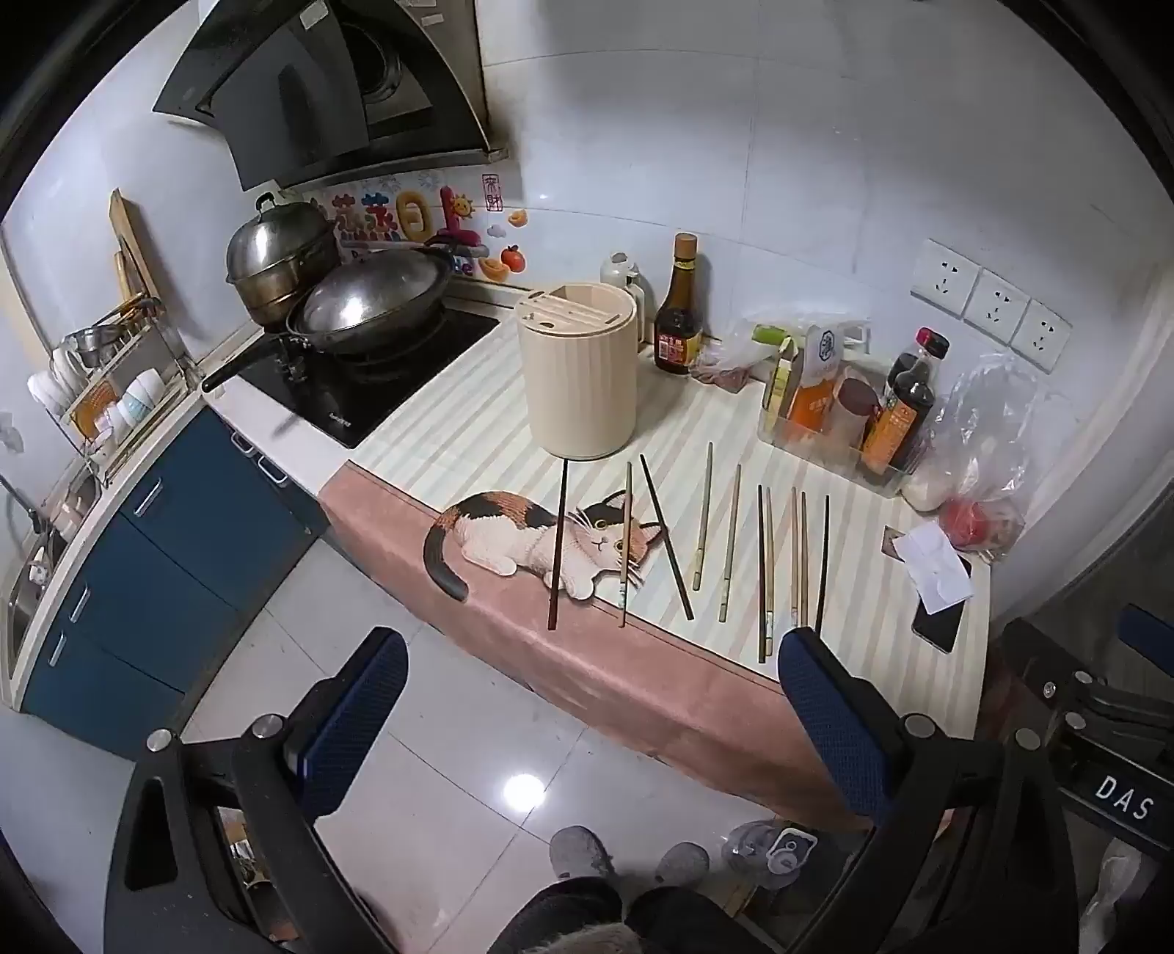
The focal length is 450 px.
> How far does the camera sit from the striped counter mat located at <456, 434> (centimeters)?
67.7cm
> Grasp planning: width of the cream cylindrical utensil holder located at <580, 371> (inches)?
5.7in
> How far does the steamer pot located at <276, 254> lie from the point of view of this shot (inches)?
28.1in
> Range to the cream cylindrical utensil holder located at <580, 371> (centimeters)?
51.1cm
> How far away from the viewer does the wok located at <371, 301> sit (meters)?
0.676m
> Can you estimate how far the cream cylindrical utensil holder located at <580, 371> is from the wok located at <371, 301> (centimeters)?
45.8cm
